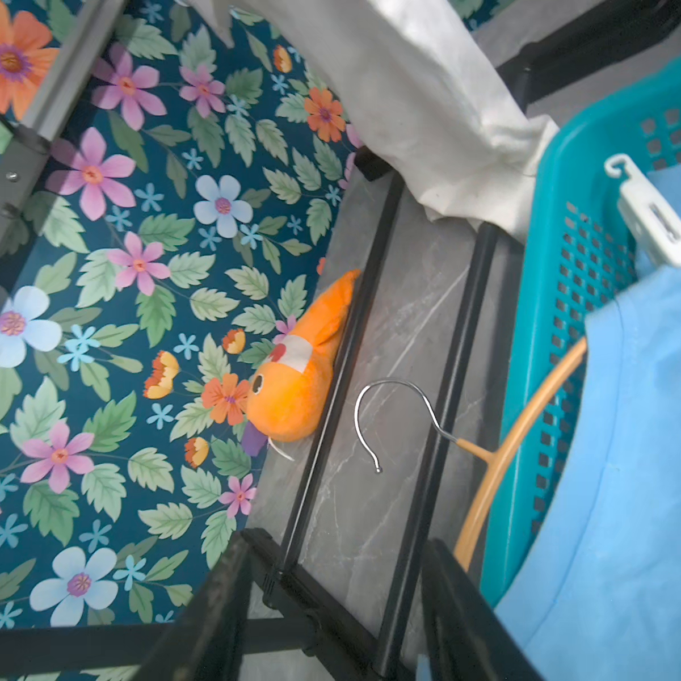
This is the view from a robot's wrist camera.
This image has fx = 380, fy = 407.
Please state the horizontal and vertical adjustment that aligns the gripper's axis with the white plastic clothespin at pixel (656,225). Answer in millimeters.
163mm to the right / 50mm up

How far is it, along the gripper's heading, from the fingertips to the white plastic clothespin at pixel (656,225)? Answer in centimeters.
13.8cm

